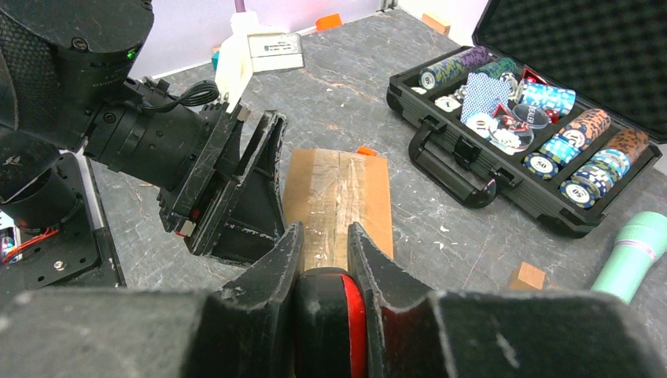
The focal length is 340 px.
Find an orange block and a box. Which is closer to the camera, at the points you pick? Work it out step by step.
Orange block: at (329, 21), depth ≈ 73.9 cm
Box: at (594, 54), depth ≈ 48.7 cm
Depths: 48.7 < 73.9
Answer: box
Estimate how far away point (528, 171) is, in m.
0.414
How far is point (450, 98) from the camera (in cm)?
51.7
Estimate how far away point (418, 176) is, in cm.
48.0
